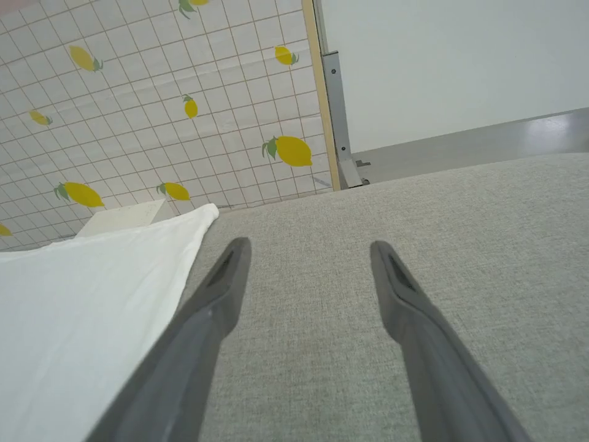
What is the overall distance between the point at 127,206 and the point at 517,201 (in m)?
0.904

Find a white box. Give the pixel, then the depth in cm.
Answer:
(121, 218), 81.0 cm

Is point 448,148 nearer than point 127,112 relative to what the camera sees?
No

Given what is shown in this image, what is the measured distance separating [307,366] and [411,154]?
3.086 feet

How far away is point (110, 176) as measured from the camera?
800 millimetres

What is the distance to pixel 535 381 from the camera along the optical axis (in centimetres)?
12.0

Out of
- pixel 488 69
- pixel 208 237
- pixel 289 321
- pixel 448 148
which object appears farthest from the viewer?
pixel 448 148

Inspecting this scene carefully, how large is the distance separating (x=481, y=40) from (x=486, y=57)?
0.049 metres

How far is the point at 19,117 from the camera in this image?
70.0 centimetres

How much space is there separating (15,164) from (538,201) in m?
1.081

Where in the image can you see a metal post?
[336, 116]

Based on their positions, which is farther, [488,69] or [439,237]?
[488,69]

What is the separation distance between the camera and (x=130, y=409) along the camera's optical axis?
0.053 m

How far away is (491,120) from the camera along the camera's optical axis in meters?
0.892

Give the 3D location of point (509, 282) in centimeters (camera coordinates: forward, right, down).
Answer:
(16.0, 11.7, 3.3)

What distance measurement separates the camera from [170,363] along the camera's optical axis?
6.3cm

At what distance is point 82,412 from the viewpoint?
15.0cm

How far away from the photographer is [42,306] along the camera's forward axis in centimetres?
23.1

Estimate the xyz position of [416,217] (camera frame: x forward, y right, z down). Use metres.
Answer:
(0.226, 0.092, -0.003)
